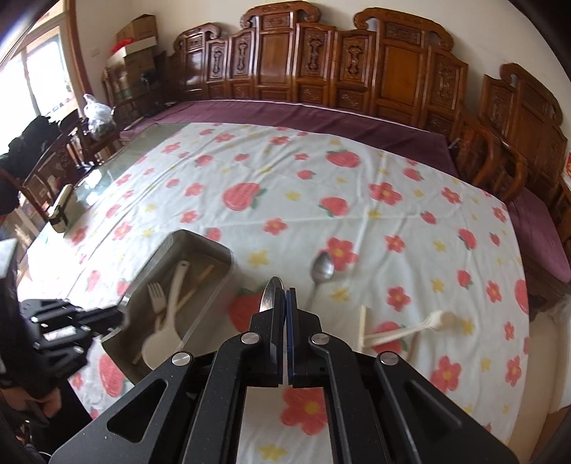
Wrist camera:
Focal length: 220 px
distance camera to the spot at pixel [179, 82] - 128.9 centimeters
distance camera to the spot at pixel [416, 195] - 38.7 centimeters
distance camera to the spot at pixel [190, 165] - 49.4 centimeters
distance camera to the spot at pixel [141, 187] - 46.1 centimeters
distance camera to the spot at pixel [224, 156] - 50.1 centimeters
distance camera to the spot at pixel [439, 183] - 41.1 centimeters
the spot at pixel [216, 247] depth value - 27.6 centimeters
